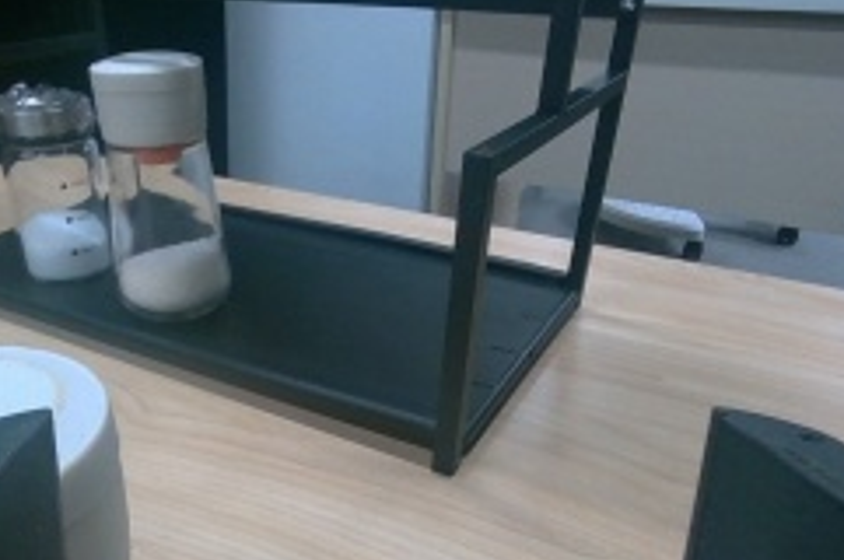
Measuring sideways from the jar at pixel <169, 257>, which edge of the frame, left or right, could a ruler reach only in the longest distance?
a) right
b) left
a)
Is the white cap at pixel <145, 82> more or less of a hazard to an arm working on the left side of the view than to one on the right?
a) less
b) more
b)
